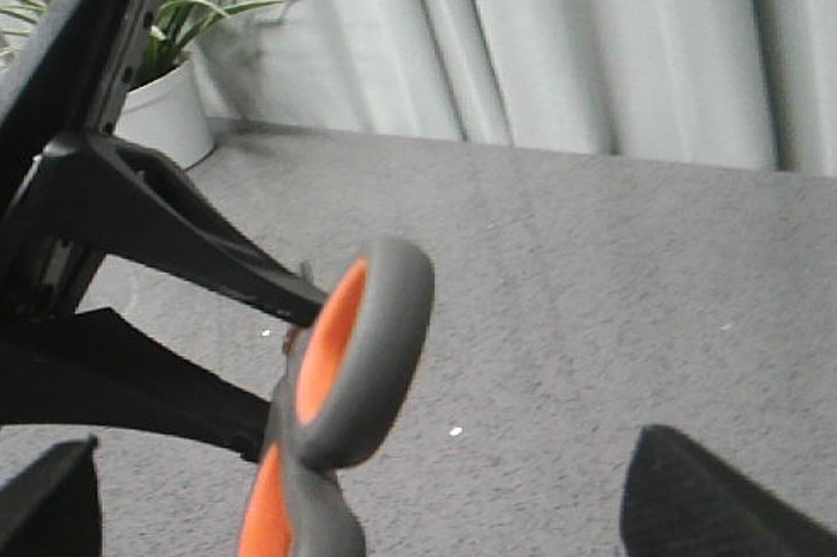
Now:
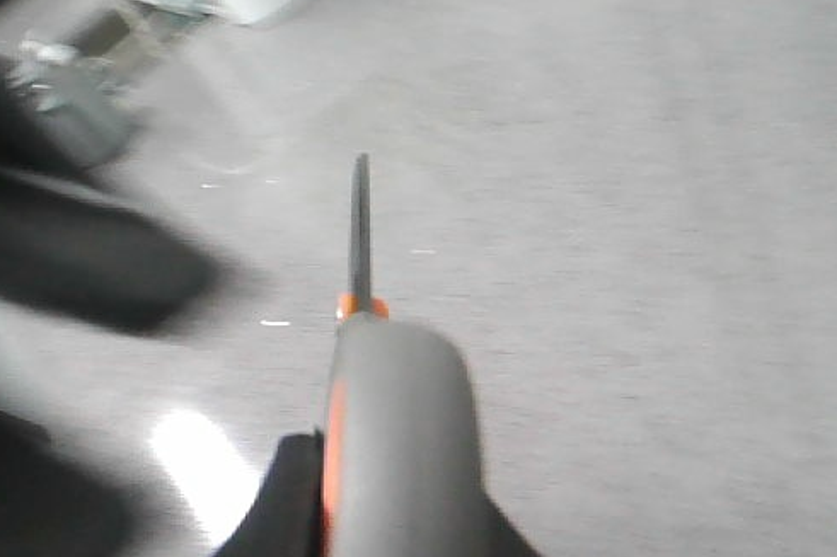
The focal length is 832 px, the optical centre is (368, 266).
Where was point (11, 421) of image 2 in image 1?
moved
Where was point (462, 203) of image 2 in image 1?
hidden
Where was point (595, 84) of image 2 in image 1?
[448, 257]
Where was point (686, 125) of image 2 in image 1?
[519, 292]
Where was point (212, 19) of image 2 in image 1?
hidden
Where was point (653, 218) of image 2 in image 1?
[495, 360]
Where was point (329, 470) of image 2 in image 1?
on the gripper
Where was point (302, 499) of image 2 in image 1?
on the gripper
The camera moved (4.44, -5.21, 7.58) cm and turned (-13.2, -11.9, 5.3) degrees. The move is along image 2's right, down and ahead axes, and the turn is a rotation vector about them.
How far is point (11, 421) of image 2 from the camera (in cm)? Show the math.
Match in image 1: it moved, so can't triangulate
Depth by eye ~ 14.9 cm
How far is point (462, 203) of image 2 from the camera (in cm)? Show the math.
Match in image 1: hidden, so can't triangulate
Depth by eye ~ 57.0 cm
